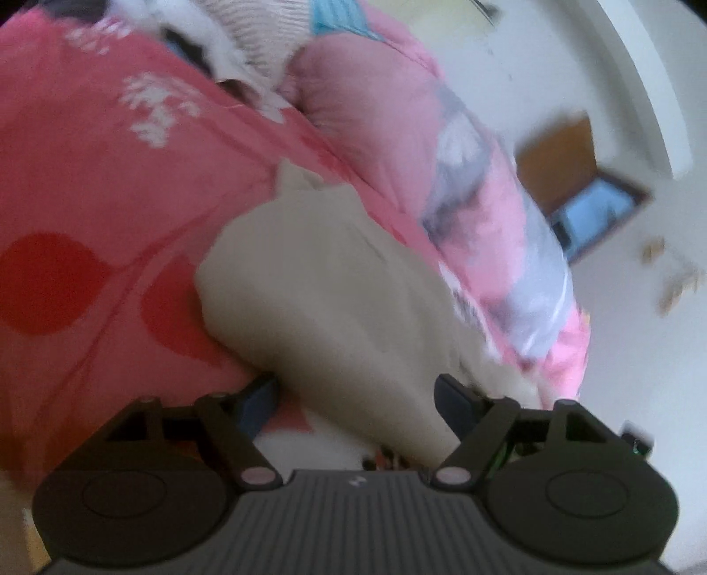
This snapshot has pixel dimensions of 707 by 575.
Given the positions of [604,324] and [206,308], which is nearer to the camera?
[206,308]

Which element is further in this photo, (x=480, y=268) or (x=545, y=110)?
(x=545, y=110)

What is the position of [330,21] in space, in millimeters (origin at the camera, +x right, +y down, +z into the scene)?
(-42, -479, 405)

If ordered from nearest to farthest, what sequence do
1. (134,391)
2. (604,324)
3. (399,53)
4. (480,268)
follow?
(134,391)
(399,53)
(480,268)
(604,324)

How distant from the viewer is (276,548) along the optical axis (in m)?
0.041

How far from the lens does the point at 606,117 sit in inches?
80.06

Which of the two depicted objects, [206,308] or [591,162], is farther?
[591,162]

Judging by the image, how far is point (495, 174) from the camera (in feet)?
2.002

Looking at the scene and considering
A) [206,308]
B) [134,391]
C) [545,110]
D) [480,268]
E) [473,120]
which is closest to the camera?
[134,391]

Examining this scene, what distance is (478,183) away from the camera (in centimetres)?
61.6

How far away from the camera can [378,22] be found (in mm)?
440

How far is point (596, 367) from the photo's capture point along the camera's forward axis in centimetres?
147.2

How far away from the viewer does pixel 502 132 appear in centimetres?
227.9

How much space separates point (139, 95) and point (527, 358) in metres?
0.968

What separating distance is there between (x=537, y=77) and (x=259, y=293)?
304.6cm

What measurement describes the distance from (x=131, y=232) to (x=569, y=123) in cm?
305.9

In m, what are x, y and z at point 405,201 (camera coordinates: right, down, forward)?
(0.099, -0.202, 0.626)

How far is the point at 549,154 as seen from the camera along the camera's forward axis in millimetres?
2155

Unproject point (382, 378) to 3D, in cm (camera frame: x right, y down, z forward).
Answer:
(1.3, 3.5, 15.5)

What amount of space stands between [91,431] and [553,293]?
850mm

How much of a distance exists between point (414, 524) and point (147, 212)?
16.1 centimetres

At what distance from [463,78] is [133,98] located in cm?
266.4

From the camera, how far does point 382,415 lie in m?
0.152
